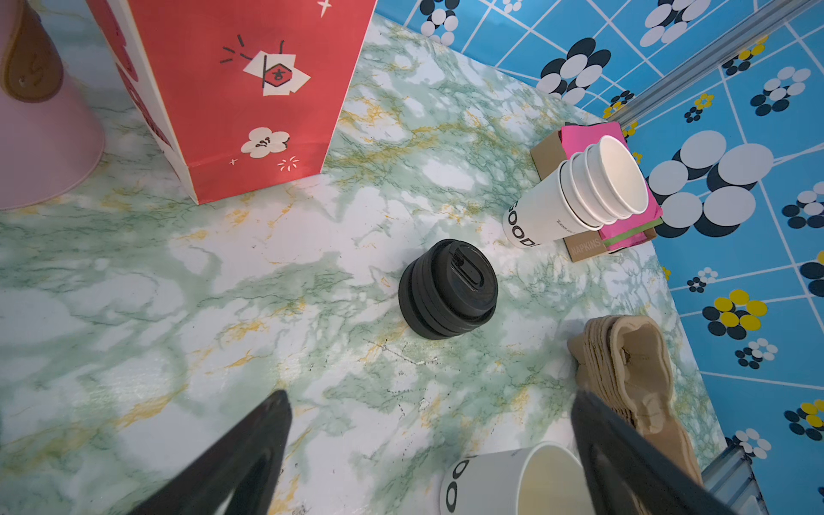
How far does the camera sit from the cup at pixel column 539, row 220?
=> About 14.5 inches
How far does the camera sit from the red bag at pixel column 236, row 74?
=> About 6.3 inches
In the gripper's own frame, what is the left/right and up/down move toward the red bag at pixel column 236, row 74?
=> Left 4.2 inches / up 3.6 inches
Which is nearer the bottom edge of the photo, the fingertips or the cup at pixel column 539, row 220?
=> The fingertips
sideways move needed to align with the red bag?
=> Left 4.2 inches
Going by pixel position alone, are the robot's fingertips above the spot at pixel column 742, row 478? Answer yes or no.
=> Yes
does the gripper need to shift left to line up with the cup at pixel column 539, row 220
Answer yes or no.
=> No
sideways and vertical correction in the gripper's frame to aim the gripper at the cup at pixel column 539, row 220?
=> Right 5.7 inches / down 2.3 inches
